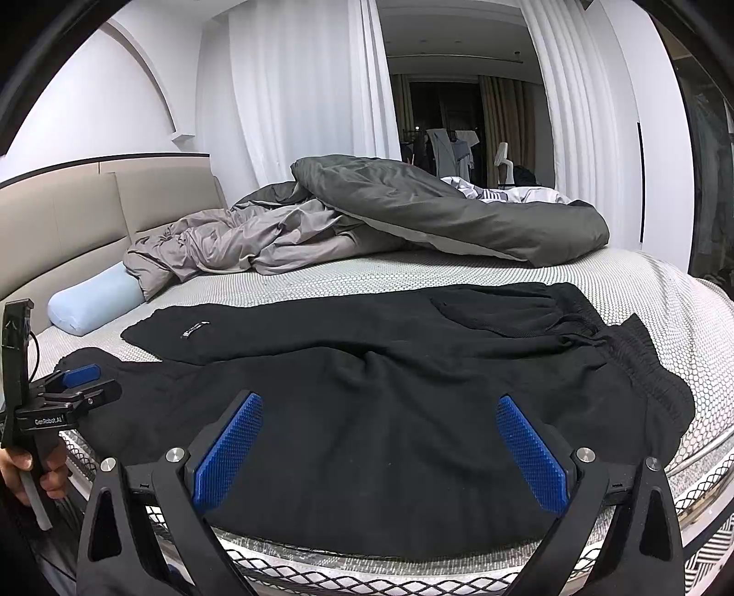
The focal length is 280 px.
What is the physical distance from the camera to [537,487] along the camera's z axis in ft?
0.214

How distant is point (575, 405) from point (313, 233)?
2.639 feet

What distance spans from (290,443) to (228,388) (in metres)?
0.099

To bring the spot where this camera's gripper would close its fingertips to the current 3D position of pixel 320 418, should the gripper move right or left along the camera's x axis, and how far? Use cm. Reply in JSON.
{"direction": "left", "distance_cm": 4.2}

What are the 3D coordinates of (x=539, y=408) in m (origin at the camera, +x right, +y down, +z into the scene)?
(0.121, 0.070, 0.176)

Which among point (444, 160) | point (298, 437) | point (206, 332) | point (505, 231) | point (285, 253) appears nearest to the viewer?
point (298, 437)

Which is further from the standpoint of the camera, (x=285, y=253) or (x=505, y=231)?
(x=285, y=253)

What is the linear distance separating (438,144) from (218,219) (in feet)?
11.032

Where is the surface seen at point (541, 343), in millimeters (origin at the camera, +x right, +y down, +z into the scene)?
(163, 29, 244)

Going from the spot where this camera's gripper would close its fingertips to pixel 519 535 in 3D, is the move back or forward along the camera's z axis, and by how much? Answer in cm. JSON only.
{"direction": "back", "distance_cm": 2.9}

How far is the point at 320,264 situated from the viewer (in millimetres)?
841

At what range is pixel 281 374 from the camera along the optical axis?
24.2 cm

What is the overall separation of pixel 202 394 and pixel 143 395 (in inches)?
3.81

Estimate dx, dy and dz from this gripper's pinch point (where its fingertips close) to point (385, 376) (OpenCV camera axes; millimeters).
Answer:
(6, 13, 92)

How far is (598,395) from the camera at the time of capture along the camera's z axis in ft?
0.546

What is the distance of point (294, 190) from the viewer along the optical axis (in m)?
1.130

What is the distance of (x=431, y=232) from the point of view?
647 mm

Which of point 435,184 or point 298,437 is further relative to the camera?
point 435,184

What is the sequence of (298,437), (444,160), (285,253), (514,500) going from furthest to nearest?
(444,160), (285,253), (298,437), (514,500)

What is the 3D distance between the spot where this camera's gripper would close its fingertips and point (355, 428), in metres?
0.071

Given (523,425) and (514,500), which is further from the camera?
(514,500)

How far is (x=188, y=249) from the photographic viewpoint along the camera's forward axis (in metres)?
0.916

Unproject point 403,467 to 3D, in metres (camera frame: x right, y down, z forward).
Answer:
(0.016, 0.095, 0.155)

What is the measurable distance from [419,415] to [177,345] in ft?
1.371

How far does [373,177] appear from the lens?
86.7 cm

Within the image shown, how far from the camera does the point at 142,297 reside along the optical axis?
76.3cm

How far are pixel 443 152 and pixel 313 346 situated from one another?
3.970m
